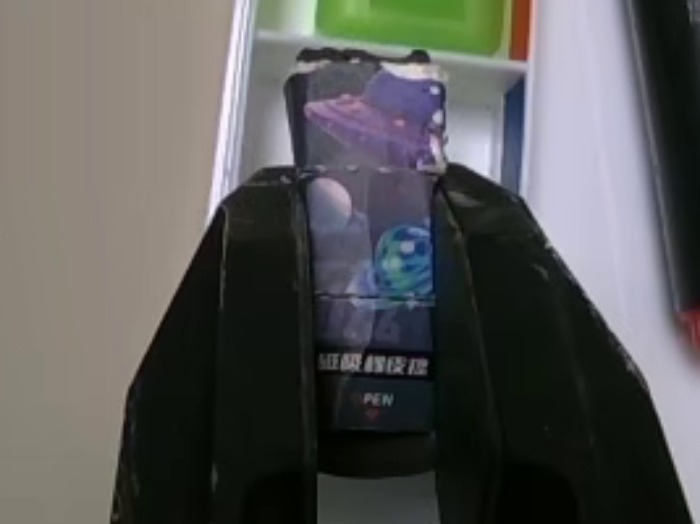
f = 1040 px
Prompt: What's the distance to the purple block located at (373, 221) from the camera position?
Response: In camera coordinates, the purple block located at (373, 221) has a depth of 4.3 in.

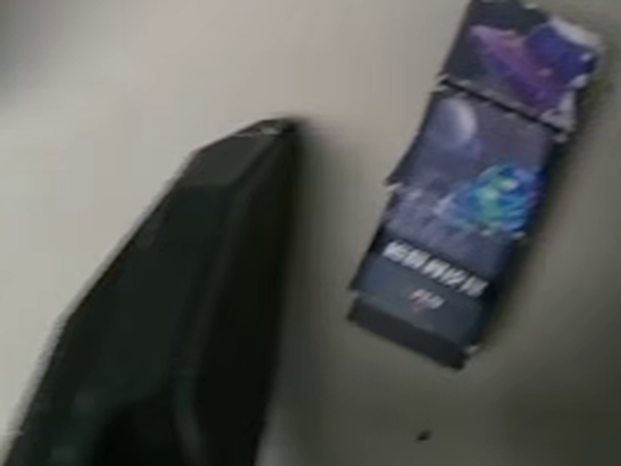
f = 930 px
Prompt: What's the distance to the small purplish block located at (483, 180) from the camera position?
Response: In camera coordinates, the small purplish block located at (483, 180) has a depth of 4.1 in.

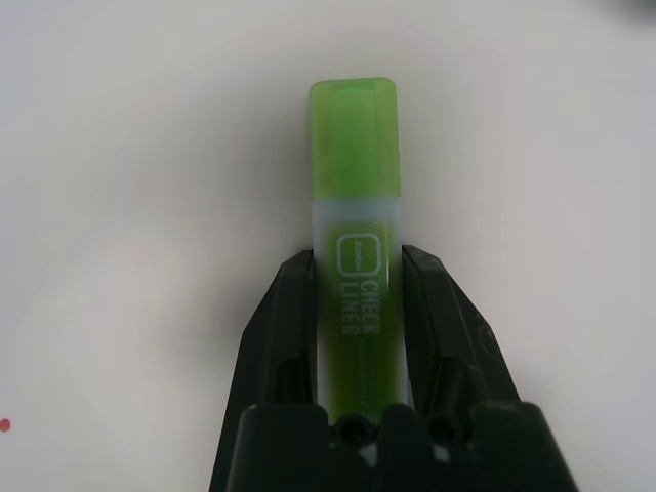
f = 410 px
Prompt: What's the distance to the light-green highlighter located at (354, 204) from the camera position?
Response: In camera coordinates, the light-green highlighter located at (354, 204) has a depth of 4.3 in.

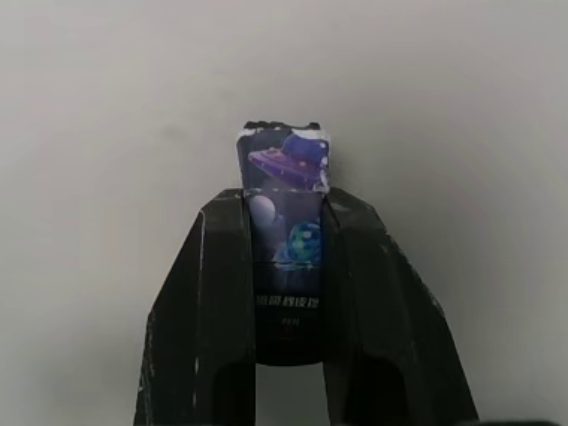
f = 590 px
Prompt: What's the distance to point (220, 323) from the camera position?
Response: In camera coordinates, point (220, 323) has a depth of 3.2 in.

